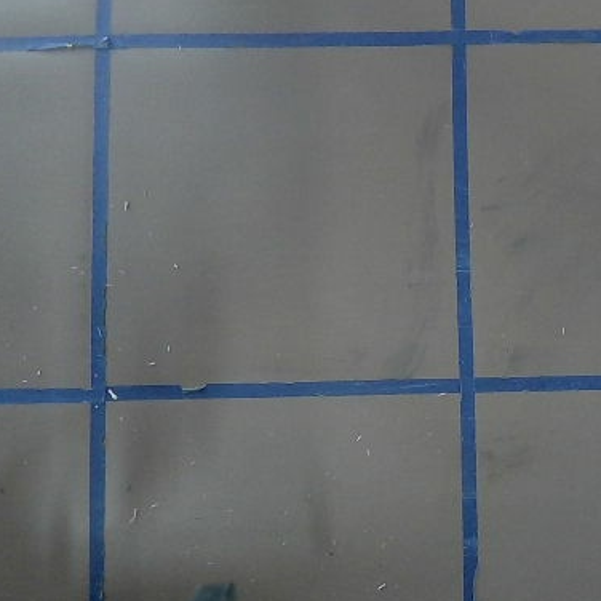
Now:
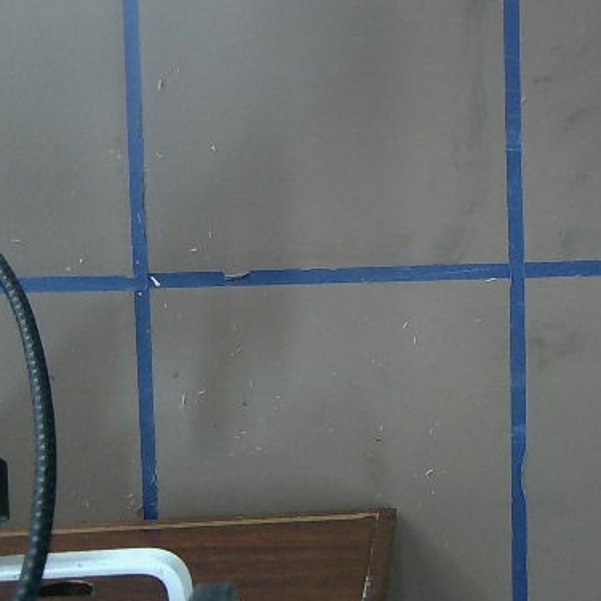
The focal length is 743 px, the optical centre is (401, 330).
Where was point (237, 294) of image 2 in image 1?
[193, 408]
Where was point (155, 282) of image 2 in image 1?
[113, 395]
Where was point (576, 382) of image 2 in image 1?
[525, 495]
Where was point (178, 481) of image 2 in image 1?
[126, 598]
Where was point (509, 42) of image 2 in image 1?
[458, 173]
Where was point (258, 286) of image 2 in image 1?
[214, 400]
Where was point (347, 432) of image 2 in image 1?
[300, 546]
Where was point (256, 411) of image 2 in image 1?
[208, 525]
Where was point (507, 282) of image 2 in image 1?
[458, 396]
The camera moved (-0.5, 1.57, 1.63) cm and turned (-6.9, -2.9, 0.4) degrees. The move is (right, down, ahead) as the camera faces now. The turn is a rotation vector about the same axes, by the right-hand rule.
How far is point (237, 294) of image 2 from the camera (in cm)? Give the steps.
Same point in image 1: (193, 408)
Lens distortion: small
With the camera's turn undone = (193, 408) rotated by (6.9, 2.9, -0.4) degrees = (234, 319)
Disparity in y = 319 − 294 = 25 px
Pixels from centre = 319 − 330 = -11 px
Depth = (focal length × move down − pixels from centre × move ahead) / disparity = (743 × 1.57 − (-11) × 1.63) / 25 = (1166.51 − (-17.93)) / 25 = 1184.44 / 25 = 47.4 cm
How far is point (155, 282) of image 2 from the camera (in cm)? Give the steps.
Same point in image 1: (113, 395)
Lens distortion: small
With the camera's turn undone = (113, 395) rotated by (6.9, 2.9, -0.4) degrees = (157, 307)
Disparity in y = 307 − 282 = 25 px
Pixels from centre = 307 − 330 = -23 px
Depth = (focal length × move down − pixels from centre × move ahead) / disparity = (743 × 1.57 − (-23) × 1.63) / 25 = (1166.51 − (-37.49)) / 25 = 1204 / 25 = 48.2 cm
